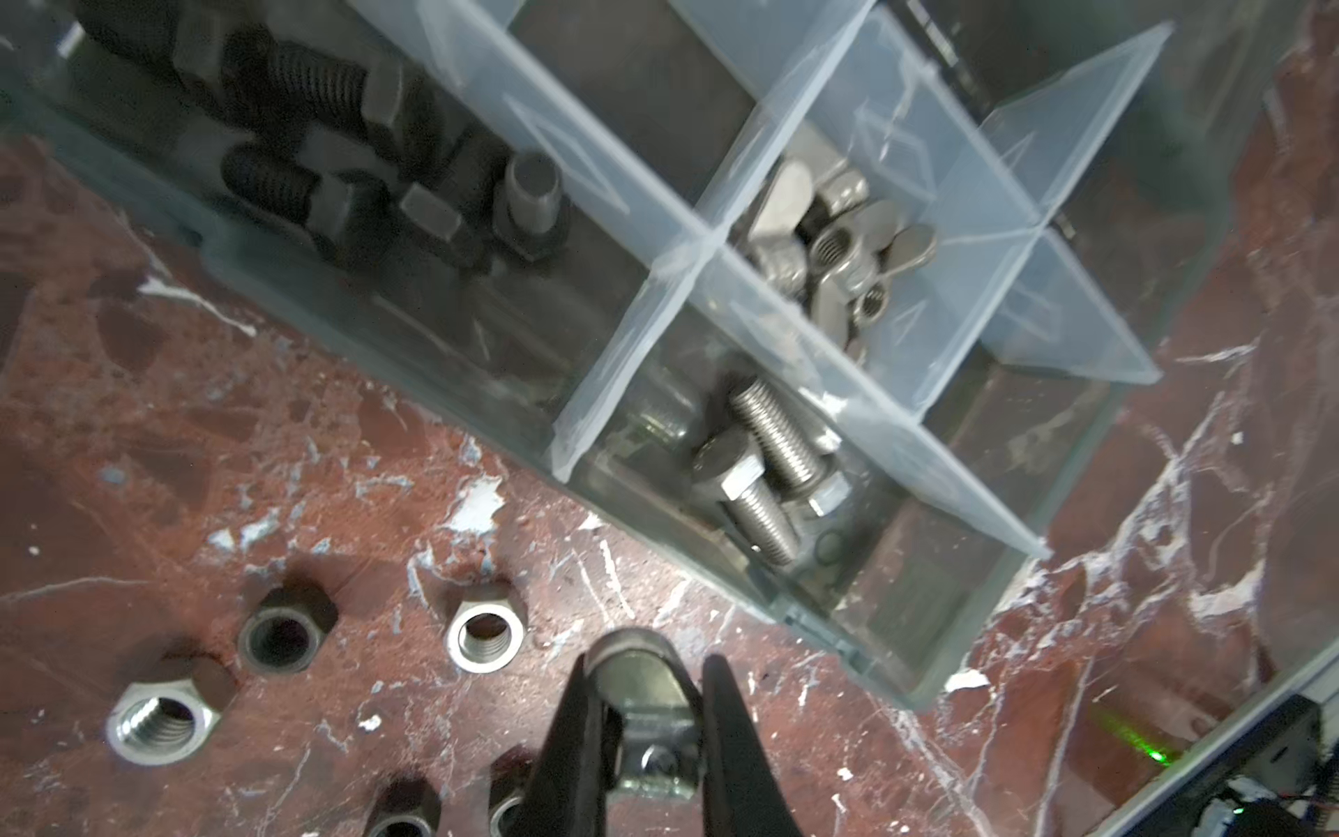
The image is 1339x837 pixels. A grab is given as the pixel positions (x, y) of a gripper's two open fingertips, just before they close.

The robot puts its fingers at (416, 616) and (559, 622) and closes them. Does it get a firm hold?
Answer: Yes

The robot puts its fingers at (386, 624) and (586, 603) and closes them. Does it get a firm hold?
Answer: Yes

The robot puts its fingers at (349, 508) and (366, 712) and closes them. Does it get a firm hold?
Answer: No

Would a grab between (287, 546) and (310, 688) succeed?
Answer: Yes

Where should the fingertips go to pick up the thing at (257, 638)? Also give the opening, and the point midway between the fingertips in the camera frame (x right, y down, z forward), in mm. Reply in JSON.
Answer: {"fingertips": [[225, 579], [362, 654]], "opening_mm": 44, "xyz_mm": [-115, 59, 146]}

